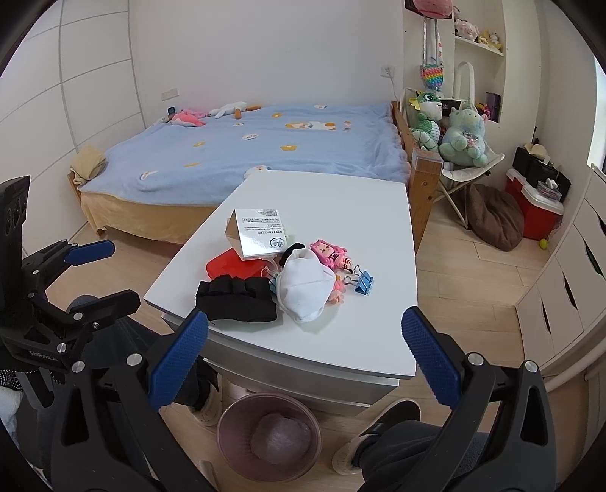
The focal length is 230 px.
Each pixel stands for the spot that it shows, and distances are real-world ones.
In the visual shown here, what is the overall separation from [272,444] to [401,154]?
2.860ft

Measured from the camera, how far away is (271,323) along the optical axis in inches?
9.40

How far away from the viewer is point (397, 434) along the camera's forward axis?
0.947 feet

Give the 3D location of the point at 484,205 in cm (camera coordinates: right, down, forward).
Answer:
(106.1, -23.4, 104.2)

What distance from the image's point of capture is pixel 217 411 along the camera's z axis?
50.3 centimetres

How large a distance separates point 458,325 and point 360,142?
32.00 inches

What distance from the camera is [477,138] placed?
0.824 metres

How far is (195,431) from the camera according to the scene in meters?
0.468

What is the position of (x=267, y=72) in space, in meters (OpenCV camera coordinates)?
(-0.255, -1.242, 1.317)

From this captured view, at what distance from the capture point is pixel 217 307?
219 millimetres

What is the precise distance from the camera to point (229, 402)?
1.823 feet

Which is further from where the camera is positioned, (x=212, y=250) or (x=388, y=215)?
(x=388, y=215)

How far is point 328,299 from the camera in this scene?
252mm

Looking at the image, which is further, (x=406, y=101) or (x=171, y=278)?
(x=406, y=101)

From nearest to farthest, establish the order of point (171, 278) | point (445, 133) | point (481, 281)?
1. point (171, 278)
2. point (481, 281)
3. point (445, 133)

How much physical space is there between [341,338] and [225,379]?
22.82 inches

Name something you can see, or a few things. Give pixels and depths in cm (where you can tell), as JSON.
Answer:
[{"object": "brown cushion", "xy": [492, 216], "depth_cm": 97.7}, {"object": "red cooler", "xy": [536, 210]}, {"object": "pink doll", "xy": [330, 254], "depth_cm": 28.9}, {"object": "blue binder clip", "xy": [364, 282], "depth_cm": 26.2}]
